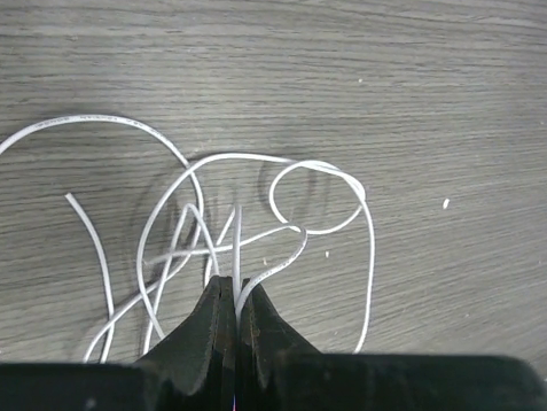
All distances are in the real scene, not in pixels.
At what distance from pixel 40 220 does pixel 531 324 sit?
1.190ft

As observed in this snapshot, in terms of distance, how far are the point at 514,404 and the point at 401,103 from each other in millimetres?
189

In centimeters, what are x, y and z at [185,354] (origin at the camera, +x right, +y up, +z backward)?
(-1.6, -2.7, -7.9)

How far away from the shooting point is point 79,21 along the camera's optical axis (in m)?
0.129

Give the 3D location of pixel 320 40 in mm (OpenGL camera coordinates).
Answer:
(17, 62, -175)

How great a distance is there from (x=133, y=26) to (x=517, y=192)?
244mm

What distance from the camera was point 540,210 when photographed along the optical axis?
1.000ft

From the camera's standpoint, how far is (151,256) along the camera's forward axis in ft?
0.540

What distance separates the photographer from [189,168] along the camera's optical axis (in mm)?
161

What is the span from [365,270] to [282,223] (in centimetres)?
6.3

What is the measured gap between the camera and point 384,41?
0.192 meters

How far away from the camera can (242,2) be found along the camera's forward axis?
0.505 feet

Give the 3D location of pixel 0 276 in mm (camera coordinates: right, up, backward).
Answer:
(-88, -23, -138)

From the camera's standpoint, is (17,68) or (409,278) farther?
(409,278)

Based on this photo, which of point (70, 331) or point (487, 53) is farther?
point (487, 53)

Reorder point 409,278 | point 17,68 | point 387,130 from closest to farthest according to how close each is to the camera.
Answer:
point 17,68 → point 387,130 → point 409,278

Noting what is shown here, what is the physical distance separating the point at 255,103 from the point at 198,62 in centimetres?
2.6

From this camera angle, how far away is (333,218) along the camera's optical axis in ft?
0.682

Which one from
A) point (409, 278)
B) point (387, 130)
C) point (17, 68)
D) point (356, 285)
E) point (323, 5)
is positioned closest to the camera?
point (17, 68)

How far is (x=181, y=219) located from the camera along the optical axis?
0.542ft

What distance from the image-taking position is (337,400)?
0.032m

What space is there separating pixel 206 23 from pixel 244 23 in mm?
14
